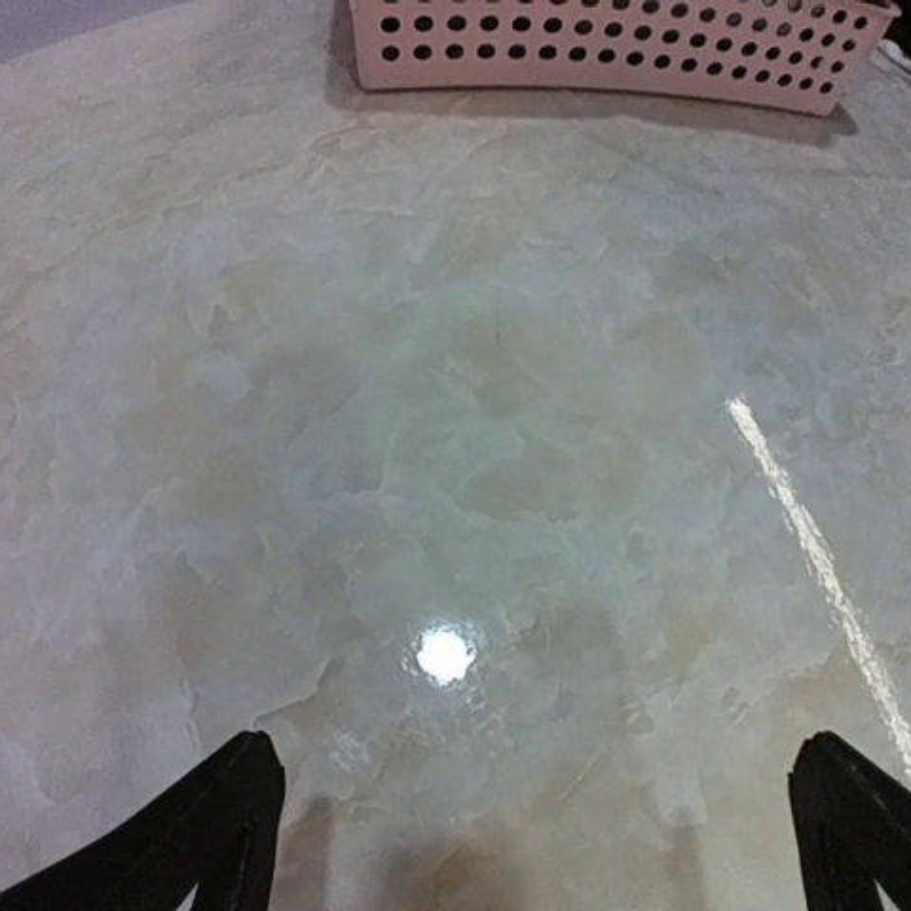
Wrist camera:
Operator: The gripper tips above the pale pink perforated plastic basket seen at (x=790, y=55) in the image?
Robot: no
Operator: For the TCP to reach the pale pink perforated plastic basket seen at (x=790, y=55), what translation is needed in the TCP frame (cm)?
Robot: 13.6cm to the right; 15.7cm up; 28.6cm forward
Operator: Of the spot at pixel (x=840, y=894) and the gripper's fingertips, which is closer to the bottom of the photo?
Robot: the spot at pixel (x=840, y=894)
